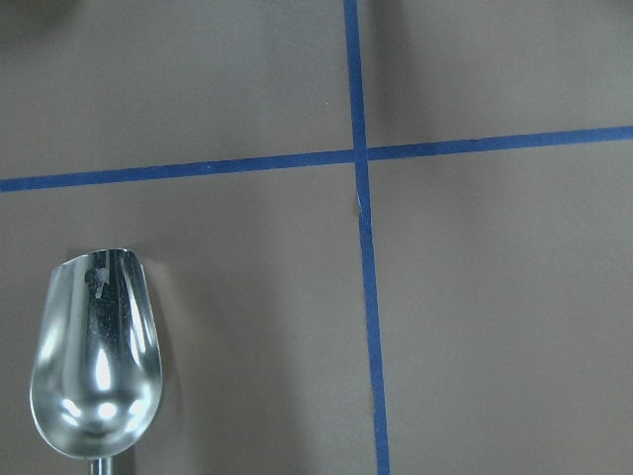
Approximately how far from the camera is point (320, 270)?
35.9cm

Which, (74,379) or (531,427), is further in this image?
(531,427)

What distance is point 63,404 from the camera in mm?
334

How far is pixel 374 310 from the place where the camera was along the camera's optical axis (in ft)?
1.177

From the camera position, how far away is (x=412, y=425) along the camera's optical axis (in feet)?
1.184

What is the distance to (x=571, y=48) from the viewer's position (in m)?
0.348

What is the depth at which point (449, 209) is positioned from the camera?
1.163 feet

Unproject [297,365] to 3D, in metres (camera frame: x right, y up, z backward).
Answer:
(-0.016, -0.103, -0.362)

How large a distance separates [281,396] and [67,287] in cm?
18.5

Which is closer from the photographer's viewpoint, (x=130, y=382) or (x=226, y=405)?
(x=130, y=382)

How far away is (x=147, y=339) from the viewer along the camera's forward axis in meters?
0.352

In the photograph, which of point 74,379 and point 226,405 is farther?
point 226,405

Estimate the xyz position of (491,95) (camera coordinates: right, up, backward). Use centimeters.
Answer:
(13.3, 10.8, -35.1)

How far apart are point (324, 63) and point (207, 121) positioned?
0.333 ft

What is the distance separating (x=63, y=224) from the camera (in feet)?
1.194

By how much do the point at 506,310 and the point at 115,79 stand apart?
0.355 meters

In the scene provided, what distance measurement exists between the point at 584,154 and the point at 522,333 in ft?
0.478

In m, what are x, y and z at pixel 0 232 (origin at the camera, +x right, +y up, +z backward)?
(-0.254, 0.003, -0.365)

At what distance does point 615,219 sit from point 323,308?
0.773 feet

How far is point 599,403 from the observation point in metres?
0.357

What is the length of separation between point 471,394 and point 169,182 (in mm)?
290
